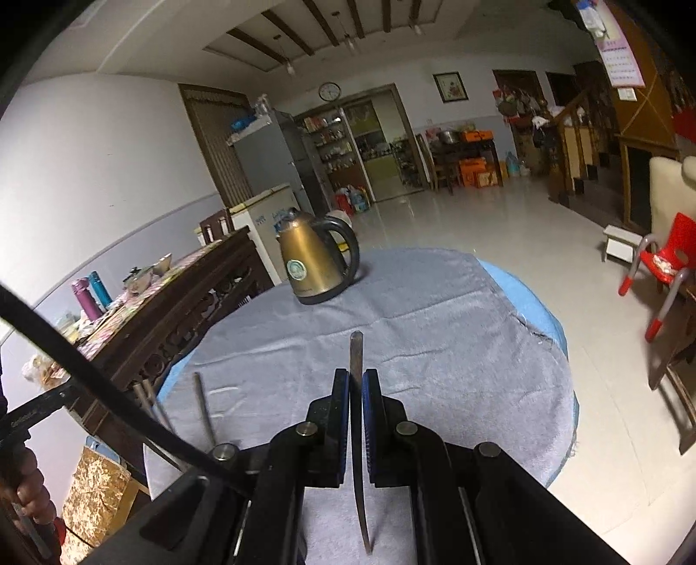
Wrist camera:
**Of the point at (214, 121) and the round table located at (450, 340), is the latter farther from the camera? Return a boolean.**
False

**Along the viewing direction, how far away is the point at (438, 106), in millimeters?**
Its depth is about 3363 mm.

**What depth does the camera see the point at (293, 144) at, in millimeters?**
Estimated at 2756 mm.

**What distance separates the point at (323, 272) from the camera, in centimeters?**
Approximately 62.8 cm.

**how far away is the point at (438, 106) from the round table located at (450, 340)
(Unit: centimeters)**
Straight line: 468.9 cm.

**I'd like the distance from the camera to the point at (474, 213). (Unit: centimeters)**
The point at (474, 213) sits about 256.2 cm away.

